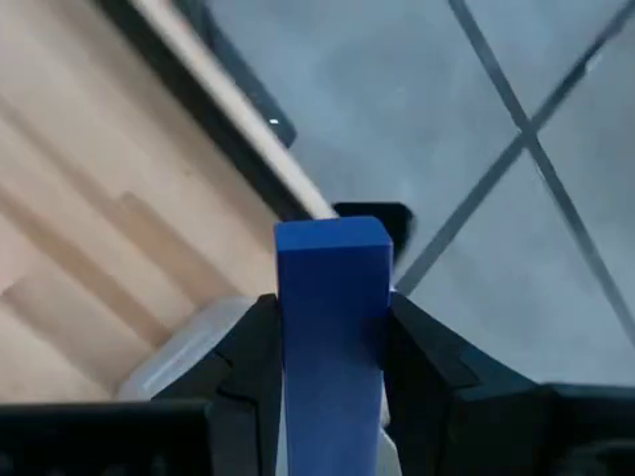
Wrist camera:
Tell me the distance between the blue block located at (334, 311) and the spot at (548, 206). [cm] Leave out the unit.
216.1
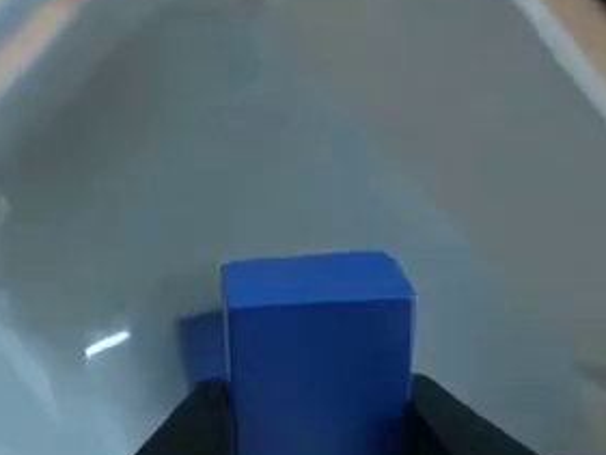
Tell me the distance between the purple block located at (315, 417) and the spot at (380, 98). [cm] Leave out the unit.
10.5
